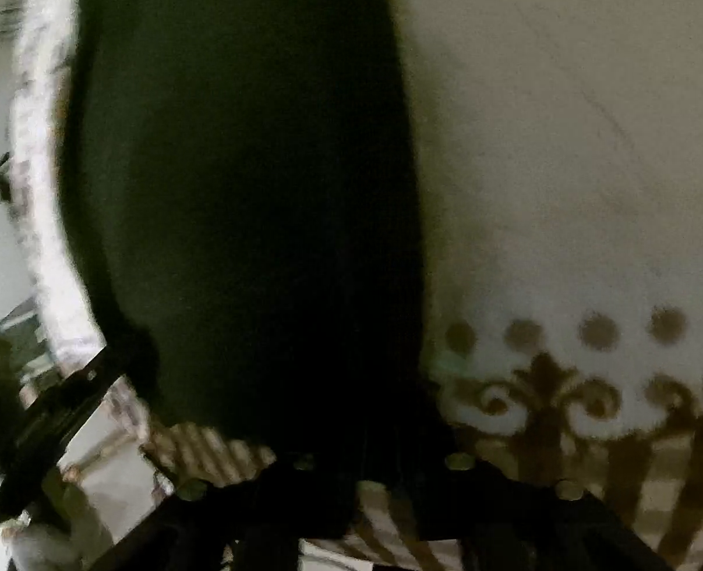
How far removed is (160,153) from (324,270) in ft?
0.31

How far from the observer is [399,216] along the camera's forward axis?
0.284ft

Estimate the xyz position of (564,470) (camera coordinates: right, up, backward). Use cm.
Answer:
(6.5, -5.7, -8.4)

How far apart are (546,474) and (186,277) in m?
0.15

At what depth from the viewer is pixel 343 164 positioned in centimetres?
8.8

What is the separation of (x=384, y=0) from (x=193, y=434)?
229mm

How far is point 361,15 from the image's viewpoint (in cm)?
7.2

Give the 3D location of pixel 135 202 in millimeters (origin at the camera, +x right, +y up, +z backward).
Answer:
(-106, 41, -147)

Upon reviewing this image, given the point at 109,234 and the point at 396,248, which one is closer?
the point at 396,248

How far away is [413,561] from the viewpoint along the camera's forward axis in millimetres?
139

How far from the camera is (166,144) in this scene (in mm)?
123

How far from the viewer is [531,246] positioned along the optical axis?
0.07 m

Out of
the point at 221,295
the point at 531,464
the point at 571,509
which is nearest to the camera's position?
the point at 571,509

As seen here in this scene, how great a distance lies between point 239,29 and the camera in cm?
8.9

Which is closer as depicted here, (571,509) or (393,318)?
(571,509)

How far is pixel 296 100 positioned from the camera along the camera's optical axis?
88 millimetres

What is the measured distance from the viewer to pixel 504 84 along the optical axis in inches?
2.53

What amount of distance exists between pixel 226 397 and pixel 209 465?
3.21 inches

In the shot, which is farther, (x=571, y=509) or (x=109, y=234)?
(x=109, y=234)

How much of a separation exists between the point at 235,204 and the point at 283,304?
0.121 feet

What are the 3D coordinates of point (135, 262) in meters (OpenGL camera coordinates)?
(-0.114, 0.013, -0.162)

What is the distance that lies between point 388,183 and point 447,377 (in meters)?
0.06

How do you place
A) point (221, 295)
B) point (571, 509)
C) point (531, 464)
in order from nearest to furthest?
point (571, 509) → point (531, 464) → point (221, 295)
